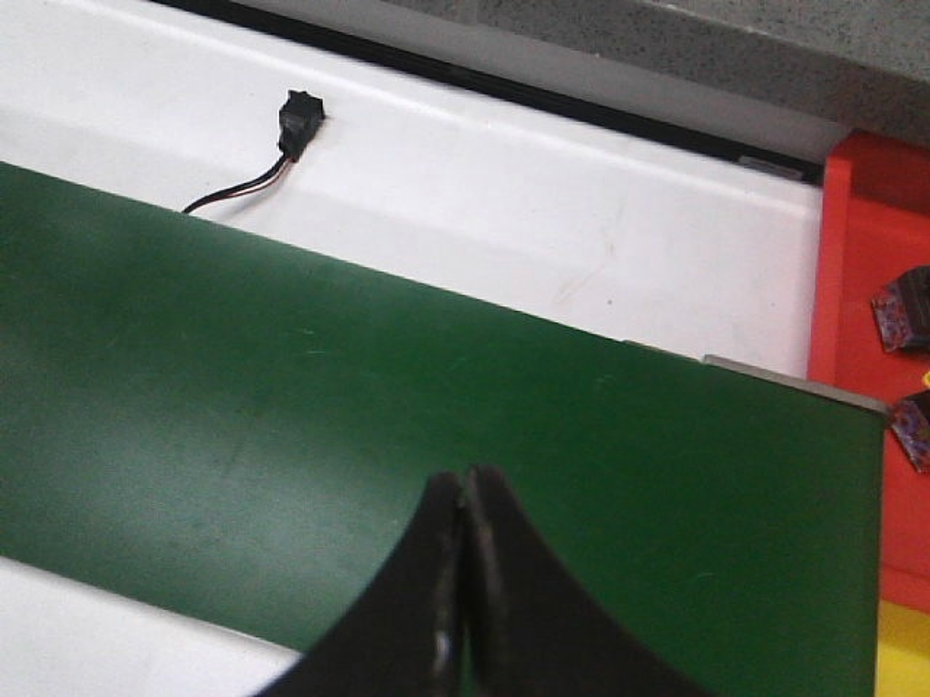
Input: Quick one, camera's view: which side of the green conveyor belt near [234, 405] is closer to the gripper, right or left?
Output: right
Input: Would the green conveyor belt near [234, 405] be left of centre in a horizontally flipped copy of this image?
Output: no
